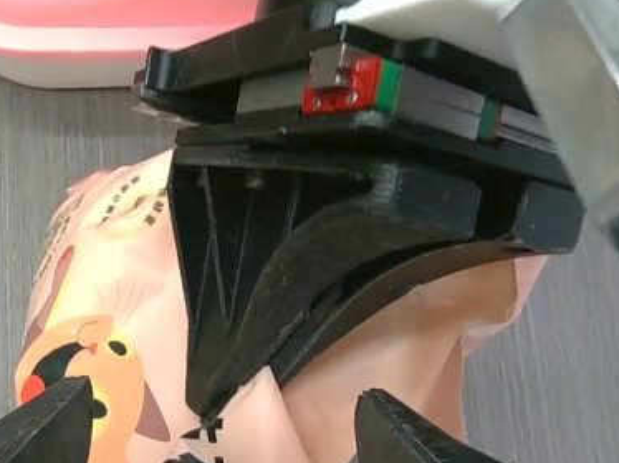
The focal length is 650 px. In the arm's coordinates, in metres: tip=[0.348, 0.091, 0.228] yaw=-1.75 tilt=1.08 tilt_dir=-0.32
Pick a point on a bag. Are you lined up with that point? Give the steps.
Bag: pixel (134, 422)
Where the gripper would land, going straight down: (169, 414)
Offset right in the image ~ -0.011 m
Offset up in the image ~ -0.003 m
Image right, in the arm's axes = (cos(yaw), sin(yaw)) = (cos(-1.75), sin(-1.75)) = (-0.178, -0.984)
Image up, in the arm's axes = (-sin(yaw), cos(yaw)) = (0.984, -0.178)
Move = offset right * image right + offset up * image up = -0.011 * (-0.178, -0.984) + (-0.003) * (0.984, -0.178) = (-0.001, 0.011) m
New position = tip + move = (0.348, 0.091) + (-0.001, 0.011) = (0.347, 0.102) m
Length of the move = sqrt((-0.001)**2 + 0.011**2) = 0.011 m
Lined up (within 0.02 m)? 0.011 < 0.02, so yes
